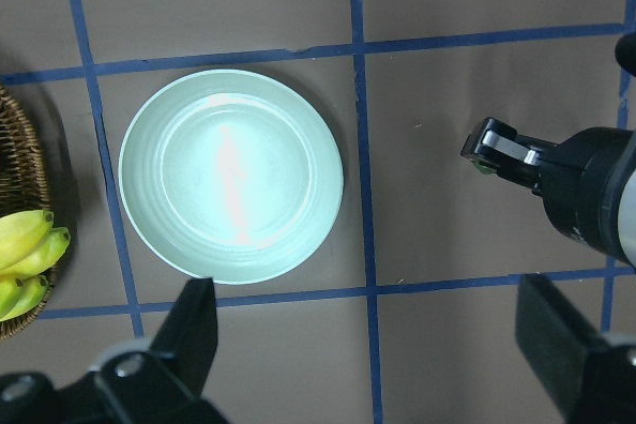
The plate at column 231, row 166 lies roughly 319 millimeters from the fingertips.
